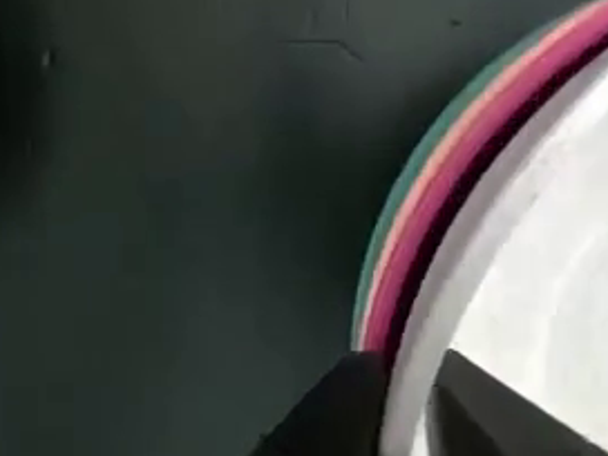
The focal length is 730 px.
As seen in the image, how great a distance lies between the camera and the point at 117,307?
21.9 centimetres

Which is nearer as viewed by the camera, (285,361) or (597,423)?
(597,423)

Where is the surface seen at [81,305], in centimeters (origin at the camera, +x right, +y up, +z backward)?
(-6.7, -2.4, -21.9)

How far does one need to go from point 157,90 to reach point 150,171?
2.3cm

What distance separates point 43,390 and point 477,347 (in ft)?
0.502

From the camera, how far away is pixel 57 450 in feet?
0.743

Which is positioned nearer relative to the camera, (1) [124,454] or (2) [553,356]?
(2) [553,356]

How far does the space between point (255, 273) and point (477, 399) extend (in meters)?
0.138

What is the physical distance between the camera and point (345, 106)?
0.209m

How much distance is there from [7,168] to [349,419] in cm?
16.6

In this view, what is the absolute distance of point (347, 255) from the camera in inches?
8.48

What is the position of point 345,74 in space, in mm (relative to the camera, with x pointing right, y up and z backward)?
(12, 44, -207)

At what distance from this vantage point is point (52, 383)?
22.3 centimetres

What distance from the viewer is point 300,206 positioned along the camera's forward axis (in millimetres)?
213

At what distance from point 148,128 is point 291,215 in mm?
48

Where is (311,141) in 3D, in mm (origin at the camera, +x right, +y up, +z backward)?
(3, 25, -210)

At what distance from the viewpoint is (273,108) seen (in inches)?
8.23

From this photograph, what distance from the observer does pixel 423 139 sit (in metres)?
0.209

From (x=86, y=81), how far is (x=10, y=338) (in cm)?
8.1

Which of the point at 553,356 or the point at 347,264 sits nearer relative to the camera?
the point at 553,356

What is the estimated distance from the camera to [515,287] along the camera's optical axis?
122mm
